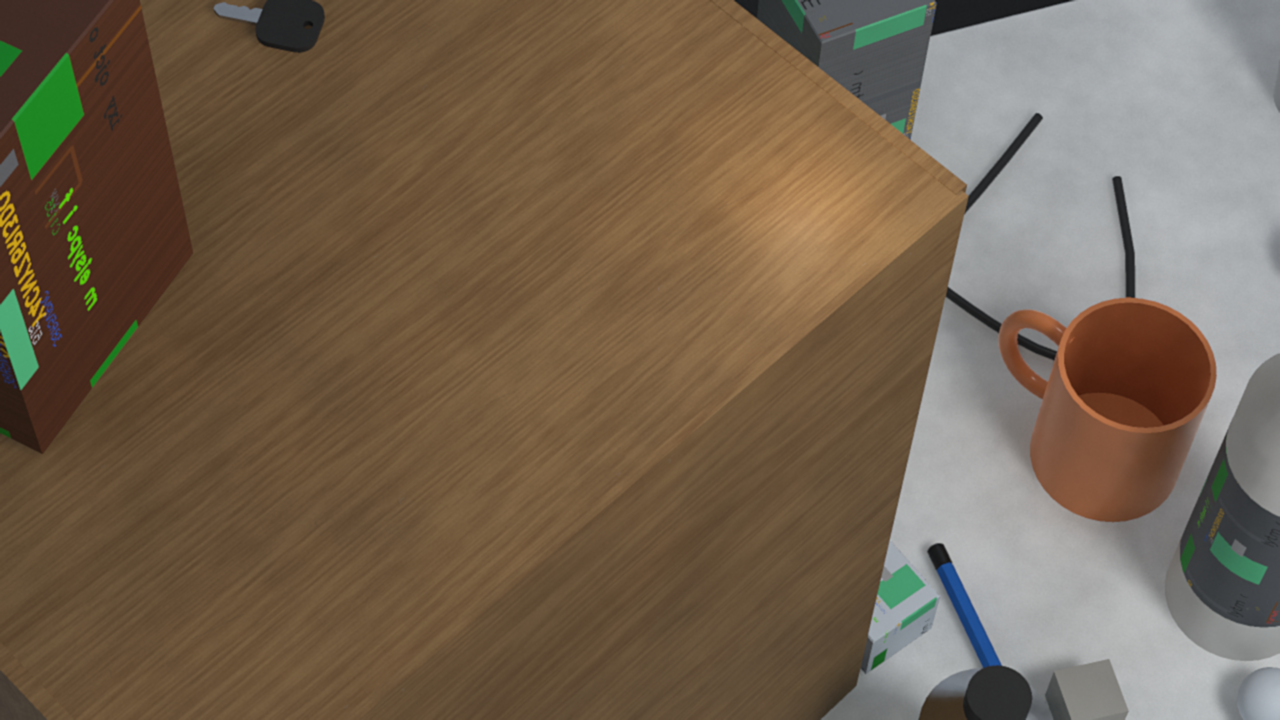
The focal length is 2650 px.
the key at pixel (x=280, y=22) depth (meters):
1.0
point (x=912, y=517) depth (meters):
1.4
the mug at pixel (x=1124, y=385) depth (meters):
1.4
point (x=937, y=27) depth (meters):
2.8
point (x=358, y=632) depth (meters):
0.9
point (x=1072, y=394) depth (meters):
1.3
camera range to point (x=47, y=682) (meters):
0.9
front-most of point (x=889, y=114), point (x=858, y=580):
point (x=858, y=580)
